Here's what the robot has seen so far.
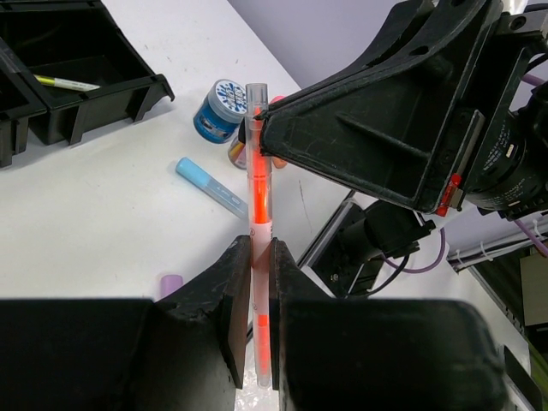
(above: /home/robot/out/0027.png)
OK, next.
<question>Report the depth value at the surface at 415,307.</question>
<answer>Measured from the camera, the surface at 415,307 is 34 millimeters away.</answer>
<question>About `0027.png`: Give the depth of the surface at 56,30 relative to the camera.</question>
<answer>The camera sees the surface at 56,30 at a depth of 377 millimeters.</answer>
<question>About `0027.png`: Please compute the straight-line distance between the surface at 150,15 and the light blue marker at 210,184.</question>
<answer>A straight line from the surface at 150,15 to the light blue marker at 210,184 would be 332 millimeters long.</answer>
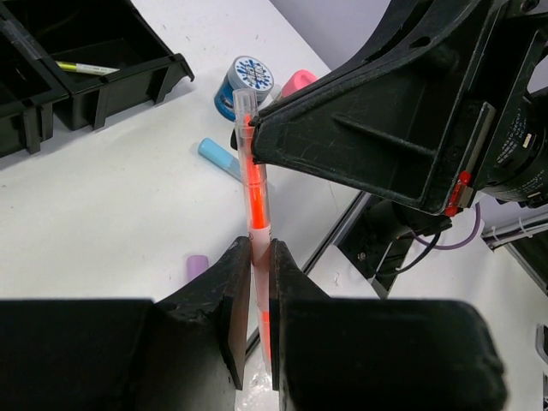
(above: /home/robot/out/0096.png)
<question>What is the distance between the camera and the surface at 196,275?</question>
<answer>In camera coordinates, the surface at 196,275 has a depth of 360 millimeters.</answer>
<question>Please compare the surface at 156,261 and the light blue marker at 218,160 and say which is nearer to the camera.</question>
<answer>Of the surface at 156,261 and the light blue marker at 218,160, the lower depth value goes to the surface at 156,261.</answer>
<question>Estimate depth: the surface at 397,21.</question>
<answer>Looking through the camera, the surface at 397,21 is about 153 millimeters away.</answer>
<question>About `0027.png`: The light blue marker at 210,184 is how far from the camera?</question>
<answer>The light blue marker at 210,184 lies at roughly 451 millimeters from the camera.</answer>
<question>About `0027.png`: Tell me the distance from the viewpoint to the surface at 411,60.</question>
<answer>Along the camera's viewing axis, the surface at 411,60 is 136 millimeters out.</answer>
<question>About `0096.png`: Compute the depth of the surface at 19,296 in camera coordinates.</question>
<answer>From where the picture was taken, the surface at 19,296 is about 286 millimeters away.</answer>
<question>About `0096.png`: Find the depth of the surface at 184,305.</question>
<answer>Along the camera's viewing axis, the surface at 184,305 is 75 millimeters out.</answer>
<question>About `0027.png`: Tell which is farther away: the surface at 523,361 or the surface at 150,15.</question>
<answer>Of the surface at 523,361 and the surface at 150,15, the more distant from the viewpoint is the surface at 523,361.</answer>
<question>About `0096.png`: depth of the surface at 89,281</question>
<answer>The distance from the camera to the surface at 89,281 is 317 millimeters.</answer>
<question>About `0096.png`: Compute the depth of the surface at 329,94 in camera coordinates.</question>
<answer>The distance between the lens and the surface at 329,94 is 123 millimeters.</answer>
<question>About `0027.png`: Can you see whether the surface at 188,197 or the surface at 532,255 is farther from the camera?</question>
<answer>Of the pair the surface at 188,197 and the surface at 532,255, the one farther out is the surface at 532,255.</answer>
